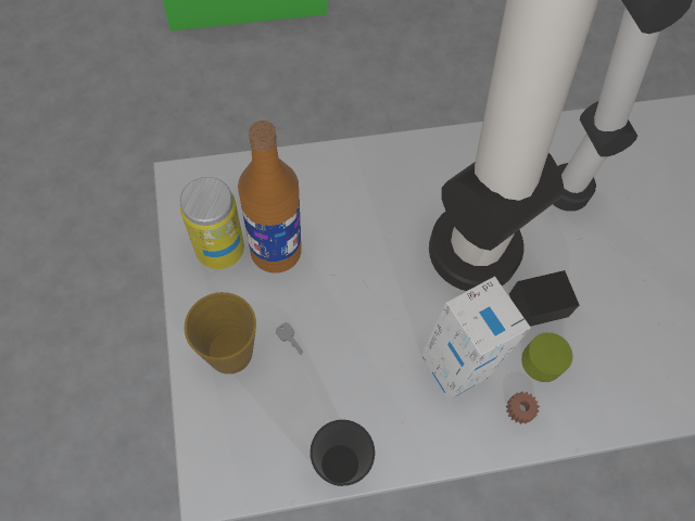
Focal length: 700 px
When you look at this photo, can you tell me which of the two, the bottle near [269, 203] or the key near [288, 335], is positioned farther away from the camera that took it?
The key.
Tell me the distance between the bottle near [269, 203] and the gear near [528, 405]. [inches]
17.3in.
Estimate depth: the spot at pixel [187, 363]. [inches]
38.3in.
